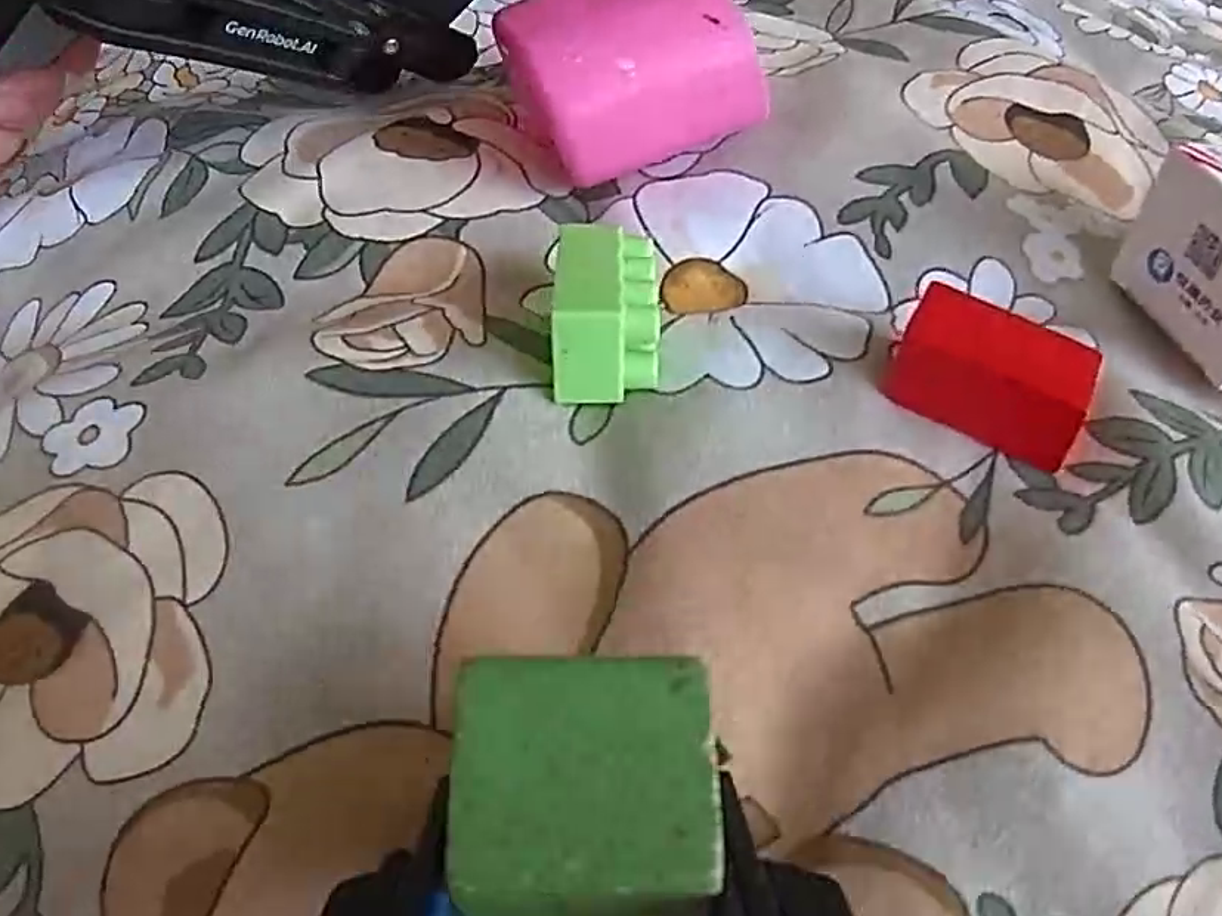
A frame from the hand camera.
Ranking the objects by how close they appear to the image's bottom edge, closest first, does the pink cylinder near (627,61) rank above the green cube near (582,792)?
no
In image pixels, stepping by dx = x of the light green toy brick near (599,337) minus x of the red block near (990,373) moves you which way, left or right?
left
Taking the top-left corner as the origin, which would have the maximum y pixel coordinate, the red block near (990,373) or the pink cylinder near (627,61)?
the red block
Would a robot be mistaken if it reported that the red block near (990,373) appears left of the pink cylinder near (627,61) in the camera image?
yes
Would the lens need a longer focus distance for the green cube near (582,792) than for the pink cylinder near (627,61)?
no
If a robot cleared objects in order of distance from the camera, farthest first, would the red block near (990,373) be cleared before the green cube near (582,792)?
yes
